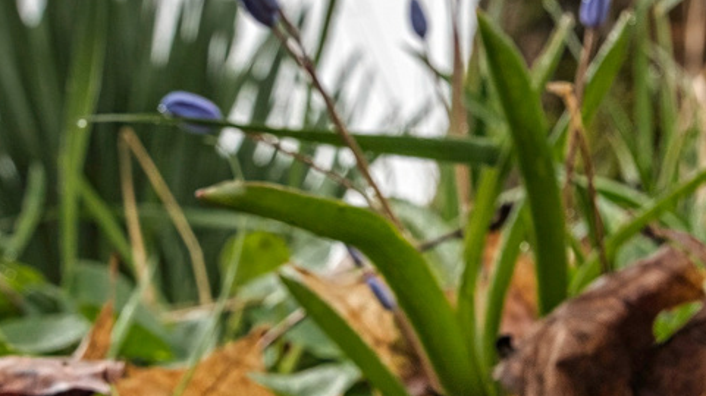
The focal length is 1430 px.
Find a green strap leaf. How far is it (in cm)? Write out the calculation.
Pixel: (532, 163)
Endpoints: (485, 18), (561, 302)
Apparent size = √((561 - 485)² + (302 - 18)²) = 294 px
Real size ≈ 5.2 cm
Depth = focal length · real size / apparent size = 1430 · 5.2 / 294 = 25.3 cm
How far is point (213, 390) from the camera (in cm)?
28.4
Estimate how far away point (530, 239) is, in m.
0.272
